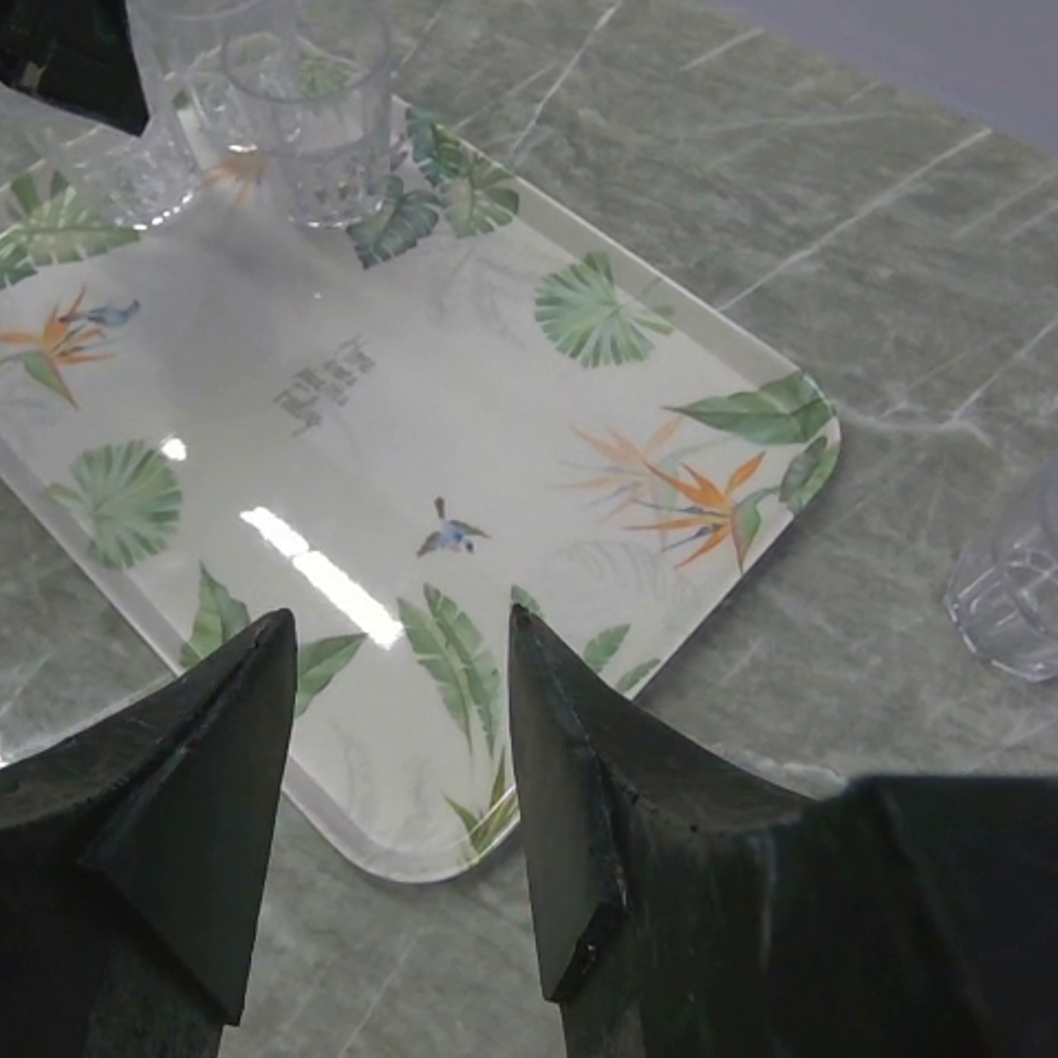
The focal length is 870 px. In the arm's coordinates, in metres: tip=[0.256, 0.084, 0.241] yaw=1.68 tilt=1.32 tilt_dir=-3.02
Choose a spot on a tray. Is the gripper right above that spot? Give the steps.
Tray: pixel (391, 428)
Going straight down, the gripper lands at: (453, 809)
Offset right in the image ≈ -0.029 m
Offset up in the image ≈ 0.179 m
Image right, in the arm's axes = (cos(yaw), sin(yaw)) = (cos(1.68), sin(1.68)) = (-0.109, 0.994)
Image up, in the arm's axes = (-sin(yaw), cos(yaw)) = (-0.994, -0.109)
Move = offset right × image right + offset up × image up = -0.029 × (-0.109, 0.994) + 0.179 × (-0.994, -0.109) = (-0.175, -0.048) m
Target = tip + move = (0.256, 0.084) + (-0.175, -0.048) = (0.081, 0.036) m
Length of the move = √((-0.175)² + (-0.048)²) = 0.181 m
Lined up (within 0.02 m)? 0.181 ≥ 0.02, so no
